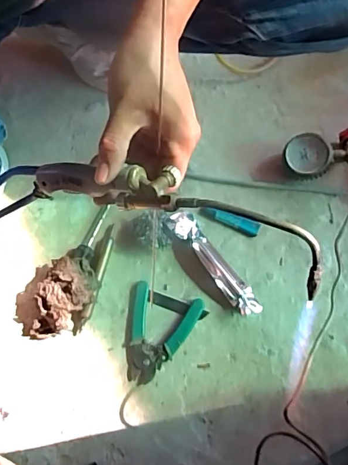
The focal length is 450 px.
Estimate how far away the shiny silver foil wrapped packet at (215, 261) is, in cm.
63.4
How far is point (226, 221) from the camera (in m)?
0.651
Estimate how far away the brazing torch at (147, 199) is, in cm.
37.0
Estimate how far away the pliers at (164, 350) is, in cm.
61.3
